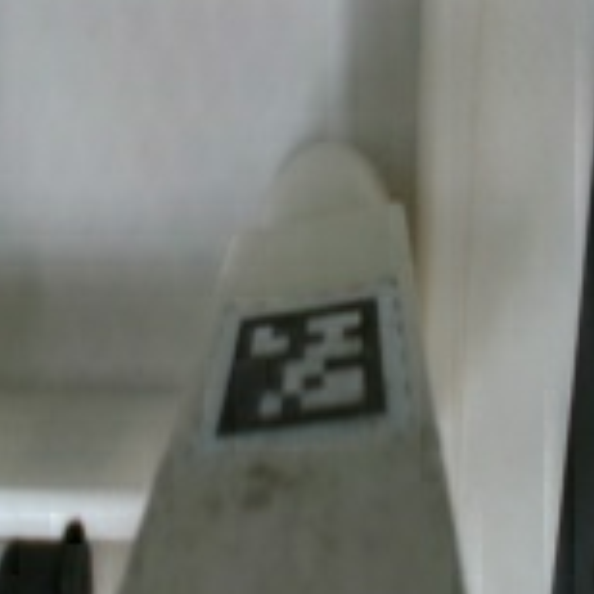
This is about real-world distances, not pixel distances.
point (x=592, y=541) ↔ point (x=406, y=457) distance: 11.0 centimeters.
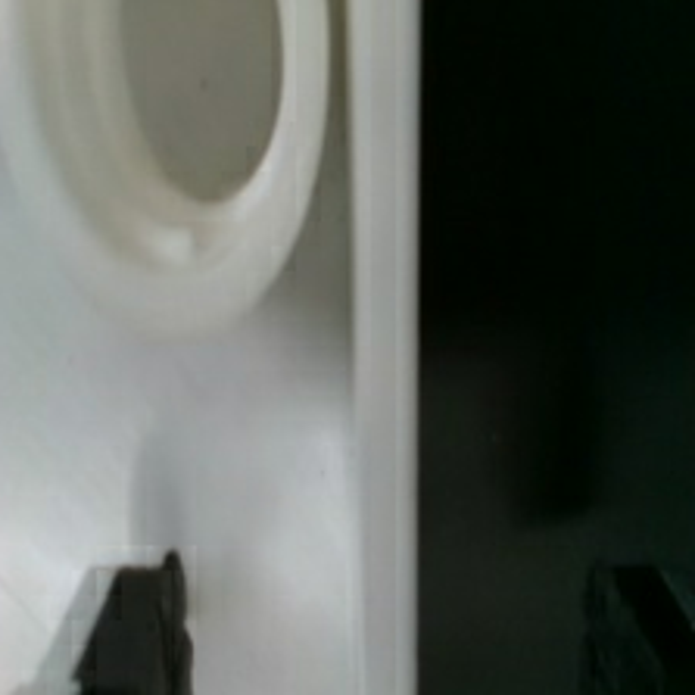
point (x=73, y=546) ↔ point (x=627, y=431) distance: 10.5 centimeters.
